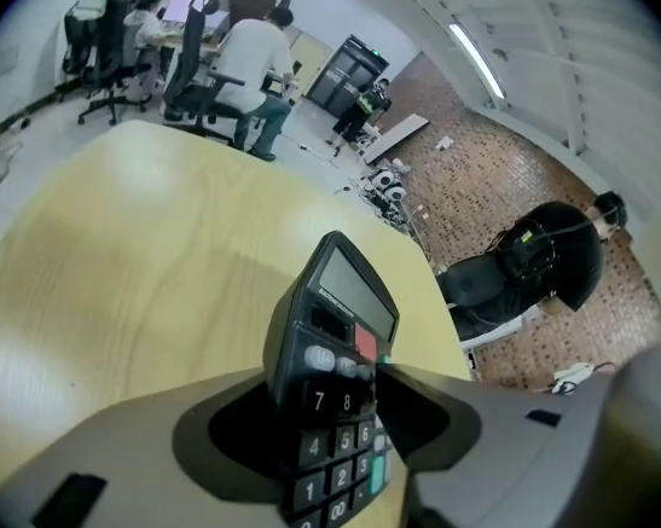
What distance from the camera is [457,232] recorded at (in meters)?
2.46

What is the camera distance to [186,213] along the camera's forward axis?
13.7 cm

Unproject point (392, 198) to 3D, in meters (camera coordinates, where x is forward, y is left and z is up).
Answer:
(3.524, -1.241, 1.328)

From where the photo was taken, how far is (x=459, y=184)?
2601mm

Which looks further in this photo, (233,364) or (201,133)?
(201,133)

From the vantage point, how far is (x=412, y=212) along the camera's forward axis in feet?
10.90

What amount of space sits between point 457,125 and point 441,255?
283.1cm

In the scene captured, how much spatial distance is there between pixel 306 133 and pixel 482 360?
4.34m

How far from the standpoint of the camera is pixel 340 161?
3074 millimetres

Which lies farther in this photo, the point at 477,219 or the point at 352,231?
the point at 477,219

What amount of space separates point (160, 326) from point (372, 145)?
533.1 cm

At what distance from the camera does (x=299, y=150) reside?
7.558 feet

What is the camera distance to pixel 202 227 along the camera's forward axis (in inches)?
5.50

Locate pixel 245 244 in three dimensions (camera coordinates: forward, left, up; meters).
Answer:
(0.157, 0.076, 0.018)

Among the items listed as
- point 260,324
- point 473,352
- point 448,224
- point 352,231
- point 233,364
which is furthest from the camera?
point 448,224

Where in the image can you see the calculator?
[343, 364]

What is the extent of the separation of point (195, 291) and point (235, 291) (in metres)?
0.03

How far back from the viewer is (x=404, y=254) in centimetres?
36.1
